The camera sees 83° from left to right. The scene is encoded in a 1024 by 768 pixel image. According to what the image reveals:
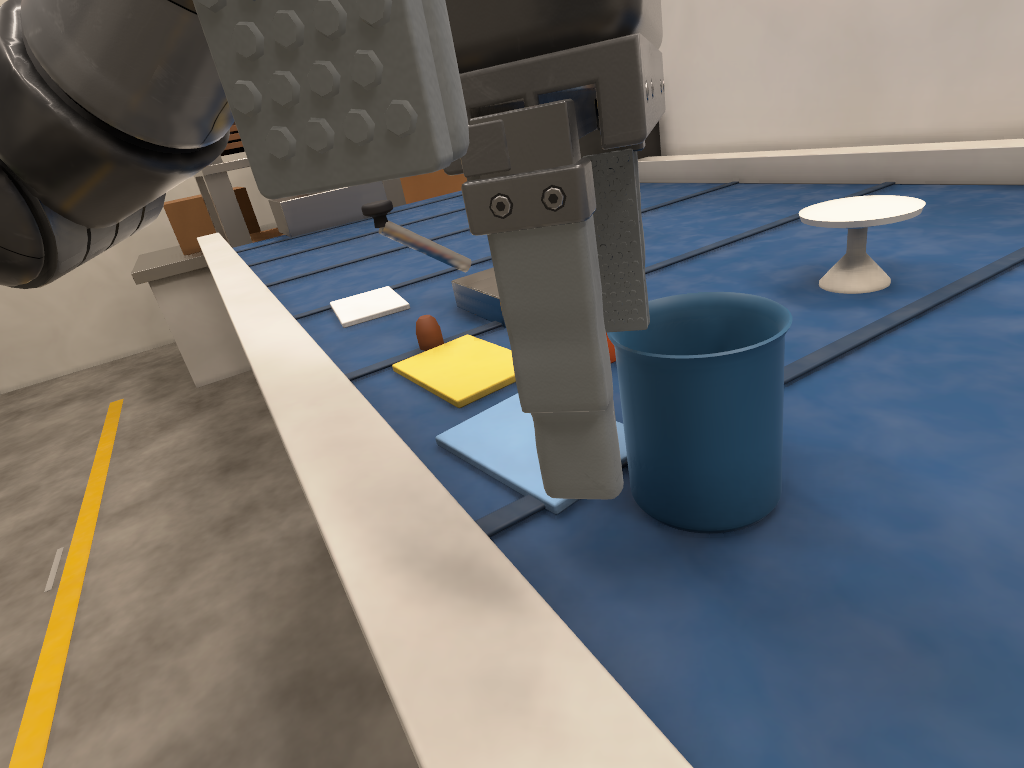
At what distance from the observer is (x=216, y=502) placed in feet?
6.803

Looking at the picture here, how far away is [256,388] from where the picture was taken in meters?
3.048

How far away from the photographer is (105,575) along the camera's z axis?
5.899 feet

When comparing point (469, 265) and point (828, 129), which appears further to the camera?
point (828, 129)

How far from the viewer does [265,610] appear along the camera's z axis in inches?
60.23

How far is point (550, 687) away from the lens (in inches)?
6.91

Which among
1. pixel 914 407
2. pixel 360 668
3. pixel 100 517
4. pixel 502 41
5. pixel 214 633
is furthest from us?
pixel 100 517

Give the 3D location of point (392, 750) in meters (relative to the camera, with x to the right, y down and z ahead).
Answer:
(-0.231, 0.708, 1.118)

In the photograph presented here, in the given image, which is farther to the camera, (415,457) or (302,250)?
(302,250)

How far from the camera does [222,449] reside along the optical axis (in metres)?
2.457

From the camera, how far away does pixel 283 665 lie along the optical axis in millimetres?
1353

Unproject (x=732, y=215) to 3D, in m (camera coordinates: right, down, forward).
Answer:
(0.348, -0.266, 0.913)

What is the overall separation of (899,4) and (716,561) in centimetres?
104.7

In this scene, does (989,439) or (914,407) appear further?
(914,407)

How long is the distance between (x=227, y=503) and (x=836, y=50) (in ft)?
7.019

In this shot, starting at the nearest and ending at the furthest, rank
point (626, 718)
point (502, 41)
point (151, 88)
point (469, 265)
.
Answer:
point (502, 41) → point (626, 718) → point (151, 88) → point (469, 265)

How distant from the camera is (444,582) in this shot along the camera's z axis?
0.224m

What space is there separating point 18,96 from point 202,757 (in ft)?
4.523

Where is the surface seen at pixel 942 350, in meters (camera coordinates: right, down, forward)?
(0.309, -0.024, 0.415)

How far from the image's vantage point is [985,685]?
202mm

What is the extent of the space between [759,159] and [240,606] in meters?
1.645

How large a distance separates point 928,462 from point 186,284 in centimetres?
340.5

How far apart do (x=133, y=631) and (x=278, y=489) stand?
0.625 m
